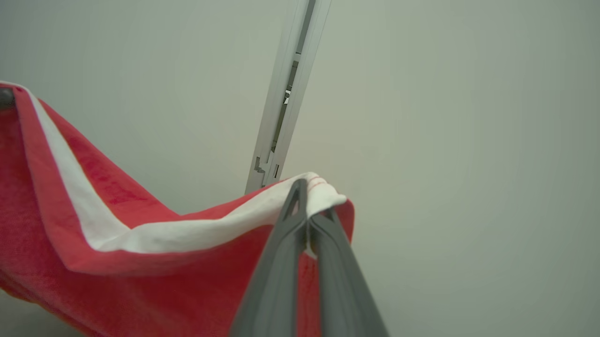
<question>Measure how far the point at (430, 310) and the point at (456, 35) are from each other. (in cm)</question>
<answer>62.8 cm</answer>
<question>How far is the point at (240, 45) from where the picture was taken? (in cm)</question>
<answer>53.0 cm</answer>
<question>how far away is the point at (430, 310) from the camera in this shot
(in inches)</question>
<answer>22.3 in</answer>
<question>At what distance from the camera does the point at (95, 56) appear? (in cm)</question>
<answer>61.2 cm</answer>
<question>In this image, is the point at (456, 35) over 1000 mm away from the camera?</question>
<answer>no</answer>
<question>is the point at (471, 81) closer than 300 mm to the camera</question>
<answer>no</answer>
